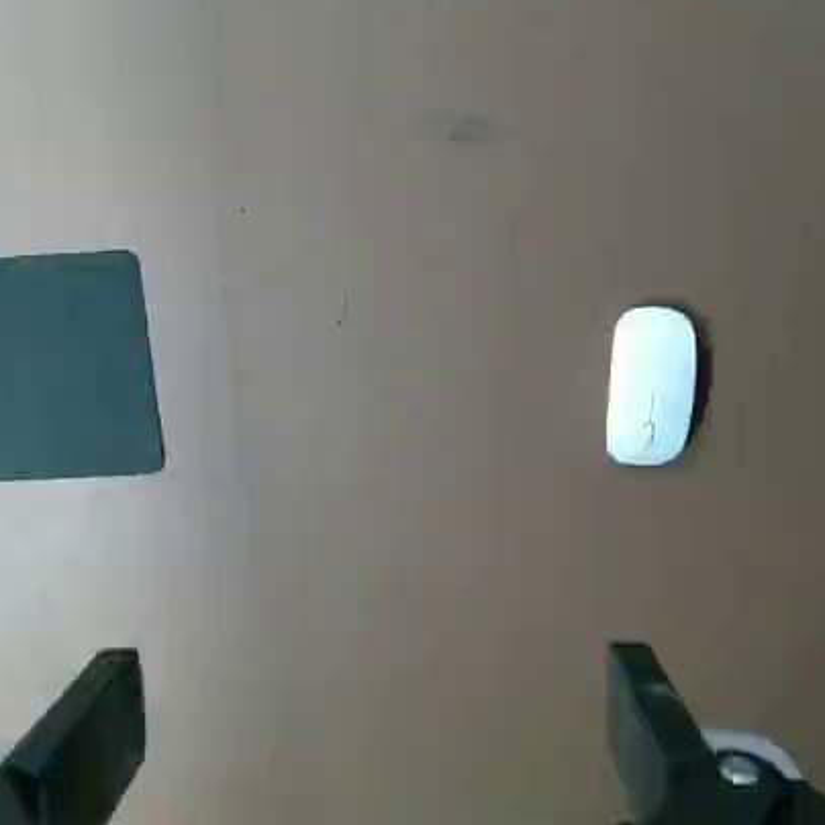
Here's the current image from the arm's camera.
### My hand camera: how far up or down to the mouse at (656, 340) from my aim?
up: 3.3 cm

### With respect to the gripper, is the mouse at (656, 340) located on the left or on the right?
right

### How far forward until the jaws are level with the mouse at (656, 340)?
38.7 cm

